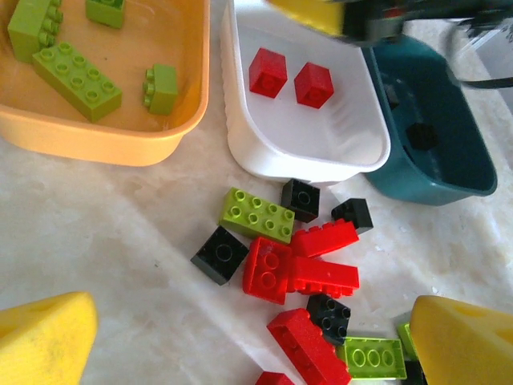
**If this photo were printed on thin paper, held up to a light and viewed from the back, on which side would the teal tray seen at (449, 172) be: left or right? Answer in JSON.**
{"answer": "left"}

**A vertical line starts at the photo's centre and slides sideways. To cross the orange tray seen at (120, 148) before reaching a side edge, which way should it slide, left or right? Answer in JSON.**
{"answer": "left"}

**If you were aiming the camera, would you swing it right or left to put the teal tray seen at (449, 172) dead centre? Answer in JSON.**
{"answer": "right"}

